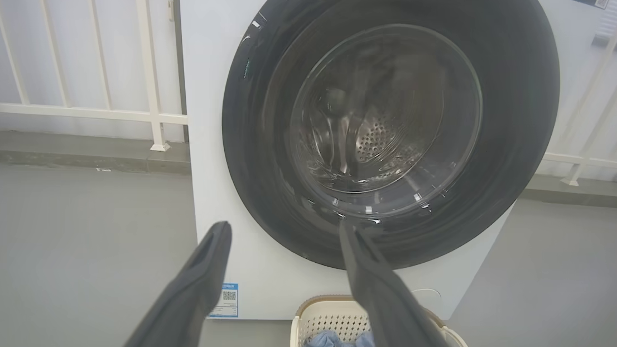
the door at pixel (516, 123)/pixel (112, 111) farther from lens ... Pixel (112, 111)
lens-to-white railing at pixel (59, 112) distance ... 1174 millimeters
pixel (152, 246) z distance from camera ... 798 millimeters
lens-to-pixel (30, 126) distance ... 1278 millimeters
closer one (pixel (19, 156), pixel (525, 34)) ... Pixel (525, 34)
